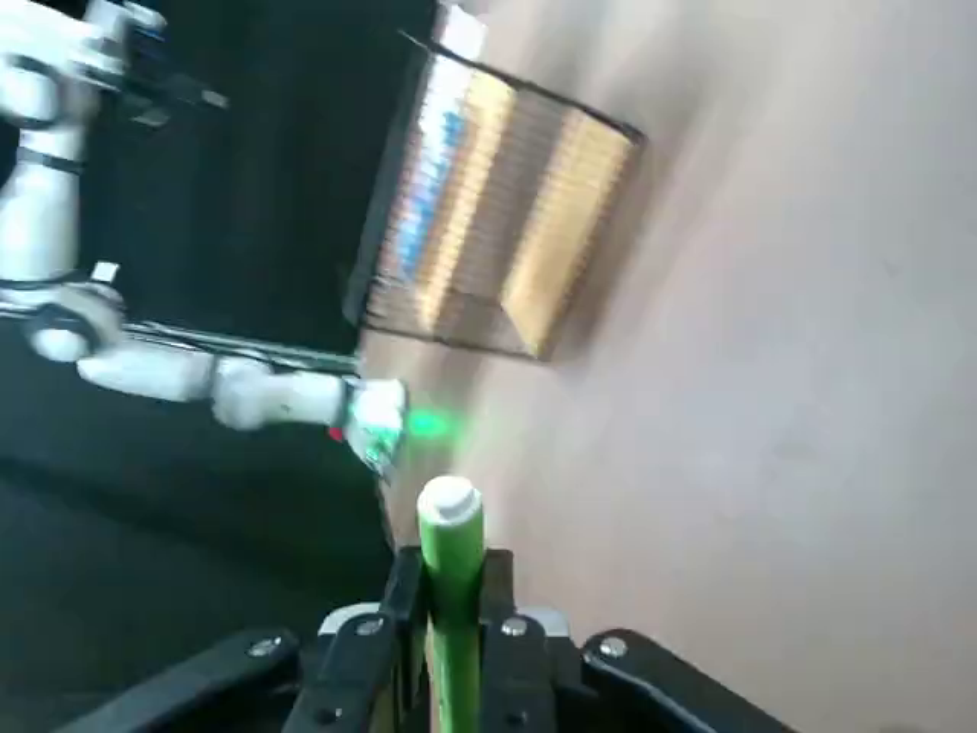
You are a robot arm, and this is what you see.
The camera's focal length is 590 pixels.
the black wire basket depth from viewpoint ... 0.85 metres
